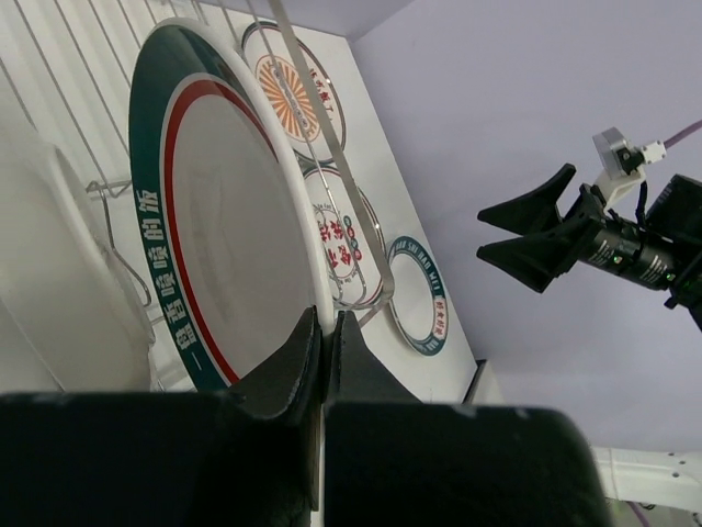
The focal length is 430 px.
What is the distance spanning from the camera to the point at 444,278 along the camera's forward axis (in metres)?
0.90

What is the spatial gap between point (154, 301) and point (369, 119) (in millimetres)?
553

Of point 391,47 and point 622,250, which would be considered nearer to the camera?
point 622,250

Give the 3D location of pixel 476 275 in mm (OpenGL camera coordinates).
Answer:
(257, -18, -869)

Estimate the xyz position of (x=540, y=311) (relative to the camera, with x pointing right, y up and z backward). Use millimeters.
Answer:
(373, -88, -835)

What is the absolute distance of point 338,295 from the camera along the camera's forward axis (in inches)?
21.58

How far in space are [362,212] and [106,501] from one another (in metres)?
0.43

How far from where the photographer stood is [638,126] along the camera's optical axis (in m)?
0.67

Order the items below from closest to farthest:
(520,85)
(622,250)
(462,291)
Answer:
(622,250)
(520,85)
(462,291)

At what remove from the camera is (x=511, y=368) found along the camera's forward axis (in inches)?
35.48

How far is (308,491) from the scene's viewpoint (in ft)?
0.23

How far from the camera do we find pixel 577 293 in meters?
0.79

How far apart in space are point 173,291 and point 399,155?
0.69m

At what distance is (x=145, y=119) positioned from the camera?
195 millimetres

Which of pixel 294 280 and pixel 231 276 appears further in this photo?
pixel 231 276

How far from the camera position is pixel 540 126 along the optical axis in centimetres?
73.0

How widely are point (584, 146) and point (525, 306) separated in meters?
0.31
